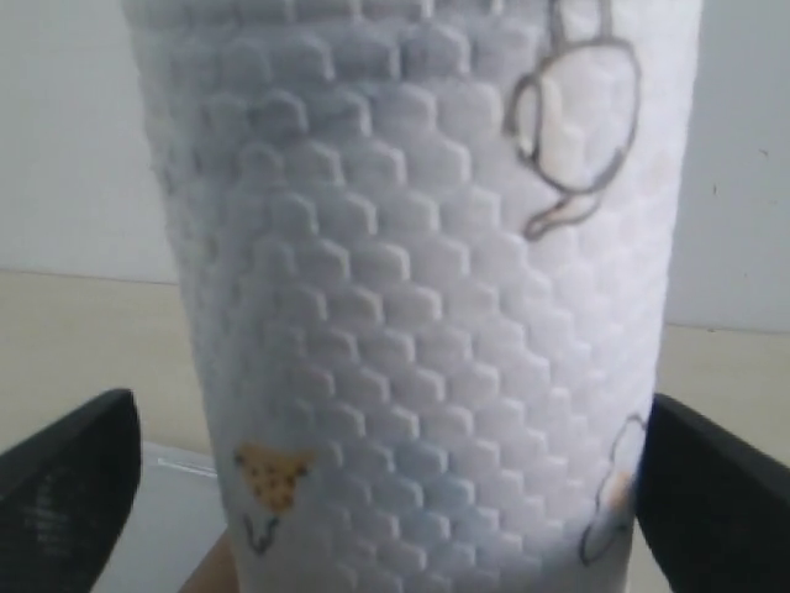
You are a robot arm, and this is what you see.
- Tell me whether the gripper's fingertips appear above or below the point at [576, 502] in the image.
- above
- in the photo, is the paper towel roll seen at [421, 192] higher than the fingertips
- yes
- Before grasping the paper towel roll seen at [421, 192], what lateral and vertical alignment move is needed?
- 0.3cm to the right, then 5.7cm up
